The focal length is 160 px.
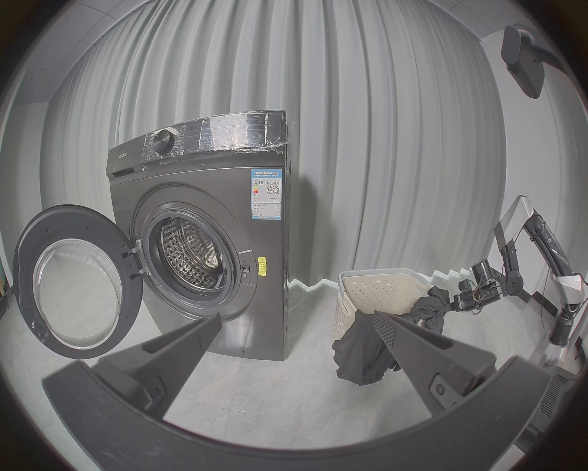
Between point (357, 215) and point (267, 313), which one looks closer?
point (267, 313)

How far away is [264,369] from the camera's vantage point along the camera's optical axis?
1.709ft

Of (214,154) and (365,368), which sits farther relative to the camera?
(365,368)

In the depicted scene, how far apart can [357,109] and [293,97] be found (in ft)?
1.176

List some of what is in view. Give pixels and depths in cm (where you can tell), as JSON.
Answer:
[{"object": "drum", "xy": [190, 254], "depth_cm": 62.0}, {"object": "door", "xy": [76, 282]}]

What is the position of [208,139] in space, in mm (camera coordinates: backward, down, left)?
(-287, -209, 185)

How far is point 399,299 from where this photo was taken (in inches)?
25.40

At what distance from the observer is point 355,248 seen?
3.165ft

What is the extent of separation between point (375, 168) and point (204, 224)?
93.9 centimetres

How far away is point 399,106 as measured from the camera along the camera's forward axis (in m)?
0.699

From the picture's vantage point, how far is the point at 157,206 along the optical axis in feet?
1.167

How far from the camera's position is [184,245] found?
579 millimetres

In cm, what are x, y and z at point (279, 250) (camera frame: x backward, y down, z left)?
(-37.9, 3.6, 3.5)

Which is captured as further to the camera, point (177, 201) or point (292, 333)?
point (292, 333)

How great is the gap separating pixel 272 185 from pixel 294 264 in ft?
2.516

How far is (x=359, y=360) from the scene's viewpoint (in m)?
0.370

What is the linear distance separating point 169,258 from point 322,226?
777 millimetres

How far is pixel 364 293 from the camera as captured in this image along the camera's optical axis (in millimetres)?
654
